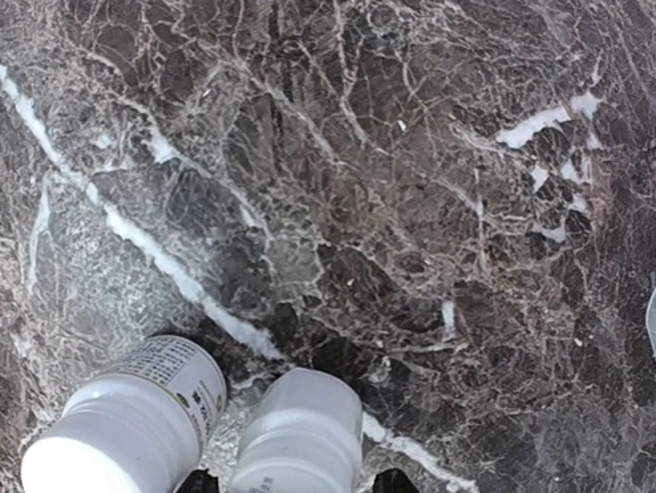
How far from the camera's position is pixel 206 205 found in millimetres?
123

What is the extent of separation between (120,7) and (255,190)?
74mm

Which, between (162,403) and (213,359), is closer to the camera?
(162,403)

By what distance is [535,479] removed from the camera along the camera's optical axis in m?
0.131

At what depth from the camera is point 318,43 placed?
12.0 cm

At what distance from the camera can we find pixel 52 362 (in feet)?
0.415

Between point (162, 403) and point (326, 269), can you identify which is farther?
point (326, 269)

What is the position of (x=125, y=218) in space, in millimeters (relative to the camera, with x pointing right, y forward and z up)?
(-59, 123, 8)

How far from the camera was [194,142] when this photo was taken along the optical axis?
12.2cm

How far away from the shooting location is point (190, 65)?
120 millimetres

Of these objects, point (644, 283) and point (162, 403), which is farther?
point (644, 283)

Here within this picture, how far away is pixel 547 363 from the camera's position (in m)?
0.128

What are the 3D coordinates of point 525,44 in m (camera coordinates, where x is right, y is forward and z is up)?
(0.060, 0.120, 0.061)

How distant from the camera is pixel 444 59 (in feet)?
0.394

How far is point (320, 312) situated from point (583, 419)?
9.7 cm

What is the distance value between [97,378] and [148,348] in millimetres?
23

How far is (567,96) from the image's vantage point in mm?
121

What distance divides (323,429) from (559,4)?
140mm

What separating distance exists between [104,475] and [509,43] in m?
0.147

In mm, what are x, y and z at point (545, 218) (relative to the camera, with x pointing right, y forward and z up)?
(64, 124, 8)

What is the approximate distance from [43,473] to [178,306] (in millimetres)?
66
